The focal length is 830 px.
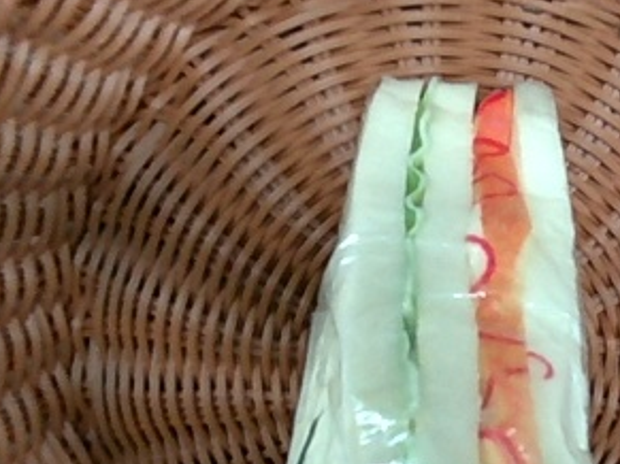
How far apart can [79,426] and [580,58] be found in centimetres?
18.1

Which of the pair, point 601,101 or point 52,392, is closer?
point 601,101

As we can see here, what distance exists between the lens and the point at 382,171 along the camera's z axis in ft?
0.62

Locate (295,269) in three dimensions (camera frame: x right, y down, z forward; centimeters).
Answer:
(-0.4, 1.1, 23.8)

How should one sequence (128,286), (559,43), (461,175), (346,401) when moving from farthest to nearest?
(128,286) > (559,43) > (461,175) > (346,401)

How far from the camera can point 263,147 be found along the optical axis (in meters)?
0.24

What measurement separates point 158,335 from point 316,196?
5.9 cm

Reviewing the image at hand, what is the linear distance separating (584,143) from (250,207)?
0.312ft

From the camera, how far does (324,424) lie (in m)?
0.16

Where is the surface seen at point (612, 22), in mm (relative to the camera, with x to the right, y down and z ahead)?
(83, -58, 219)

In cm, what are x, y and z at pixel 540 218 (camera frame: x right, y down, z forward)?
(5.1, -0.3, 17.8)

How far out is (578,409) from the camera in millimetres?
153

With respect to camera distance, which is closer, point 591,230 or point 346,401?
point 346,401

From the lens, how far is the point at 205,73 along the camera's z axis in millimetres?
237

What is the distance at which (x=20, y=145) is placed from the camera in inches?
8.70

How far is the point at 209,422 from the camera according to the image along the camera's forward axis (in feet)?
0.80

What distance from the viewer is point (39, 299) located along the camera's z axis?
244 millimetres

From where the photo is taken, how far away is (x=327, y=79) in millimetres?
230

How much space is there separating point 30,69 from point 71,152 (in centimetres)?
3.0

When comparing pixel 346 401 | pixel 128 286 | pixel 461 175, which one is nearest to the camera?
pixel 346 401

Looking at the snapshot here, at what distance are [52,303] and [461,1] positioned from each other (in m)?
0.14

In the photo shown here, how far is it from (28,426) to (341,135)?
119 mm
